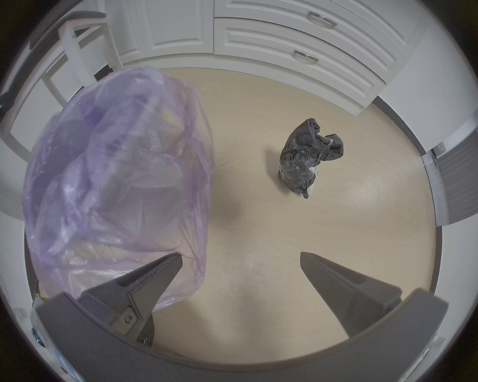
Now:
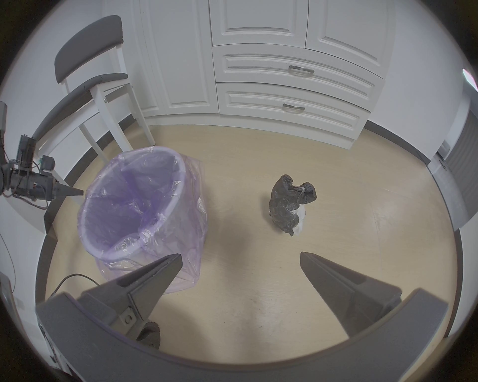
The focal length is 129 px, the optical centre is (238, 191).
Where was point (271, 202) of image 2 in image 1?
[285, 154]
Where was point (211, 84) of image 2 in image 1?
[208, 19]
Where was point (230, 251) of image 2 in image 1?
[228, 214]
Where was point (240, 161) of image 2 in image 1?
[239, 106]
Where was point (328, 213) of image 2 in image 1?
[335, 177]
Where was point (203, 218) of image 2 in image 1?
[197, 168]
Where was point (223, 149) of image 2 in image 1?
[217, 93]
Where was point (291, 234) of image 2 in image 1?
[305, 196]
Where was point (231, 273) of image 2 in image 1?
[229, 242]
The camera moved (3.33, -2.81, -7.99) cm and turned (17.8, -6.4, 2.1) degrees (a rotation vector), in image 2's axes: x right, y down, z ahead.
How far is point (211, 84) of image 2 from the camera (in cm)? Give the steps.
Same point in image 1: (208, 19)
Lens distortion: too large to triangulate
Depth by eye: about 54.4 cm
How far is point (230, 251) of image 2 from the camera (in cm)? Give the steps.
Same point in image 1: (228, 214)
Lens distortion: small
Corrected for the turn = (228, 214) rotated by (-17.8, 6.4, -2.1) degrees = (244, 259)
Shift in x = 244 - 230 = 14 px
Pixels from centre = 244 - 238 = 6 px
Depth = (focal length * move right - pixels from centre * move ahead) / shift = (129 * 3.33 - 6 * (-7.99)) / 14 = (429.57 - (-47.94)) / 14 = 477.51 / 14 = 34.1 cm
